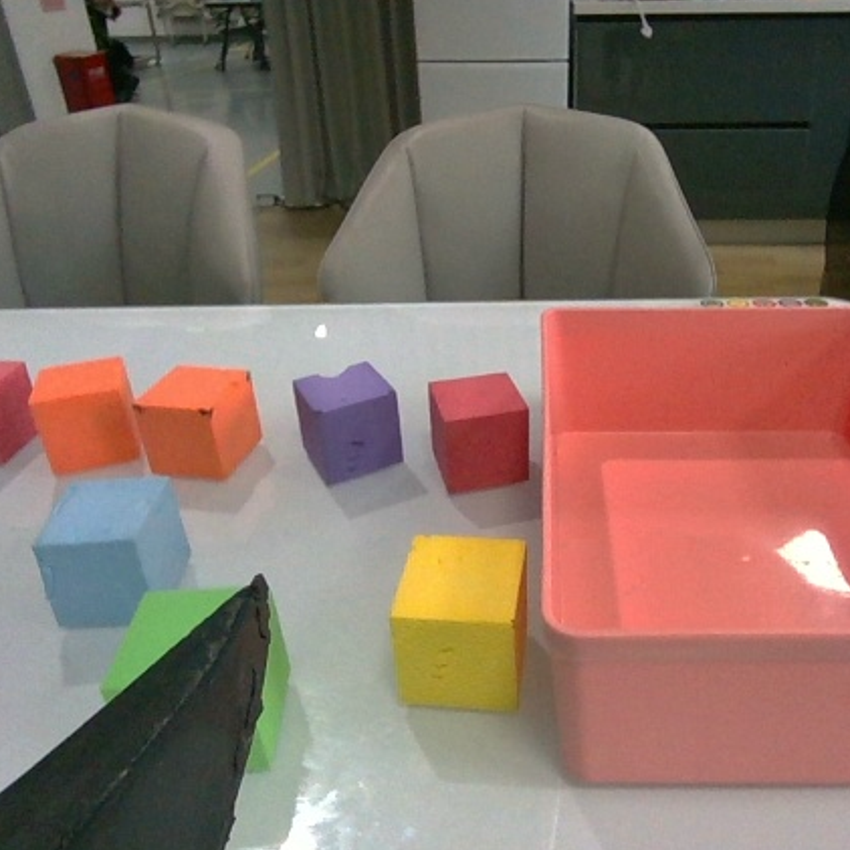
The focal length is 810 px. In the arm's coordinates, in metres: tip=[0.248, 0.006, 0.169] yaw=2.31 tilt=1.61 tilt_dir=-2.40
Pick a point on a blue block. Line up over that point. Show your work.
Blue block: at (110, 550)
Going straight down, the gripper lands: below the picture
Offset right in the picture ≈ -0.230 m
Offset up in the picture ≈ 0.272 m
Picture right, in the arm's axes = (cos(yaw), sin(yaw)) = (cos(2.31), sin(2.31)) = (-0.674, 0.739)
Picture up, in the arm's axes = (-sin(yaw), cos(yaw)) = (-0.739, -0.674)
Move = offset right · picture right + offset up · picture up = -0.230 · (-0.674, 0.739) + 0.272 · (-0.739, -0.674) = (-0.046, -0.353) m
New position = tip + move = (0.248, 0.006) + (-0.046, -0.353) = (0.202, -0.347) m
Length of the move = √((-0.046)² + (-0.353)²) = 0.356 m
Lined up to begin with (within 0.02 m)? 0.356 ≥ 0.02, so no
